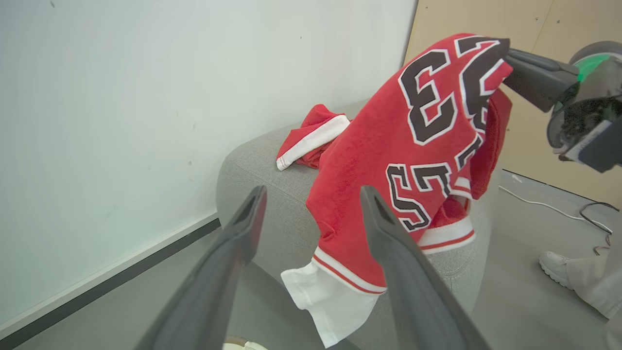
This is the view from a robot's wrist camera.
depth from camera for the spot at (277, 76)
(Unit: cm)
72.0 centimeters.

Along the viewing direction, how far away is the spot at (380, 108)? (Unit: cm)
21.3 centimeters.

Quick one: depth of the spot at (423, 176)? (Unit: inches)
7.7 inches.

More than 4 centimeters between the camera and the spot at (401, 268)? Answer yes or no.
Yes.

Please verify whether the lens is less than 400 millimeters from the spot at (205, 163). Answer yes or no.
No.

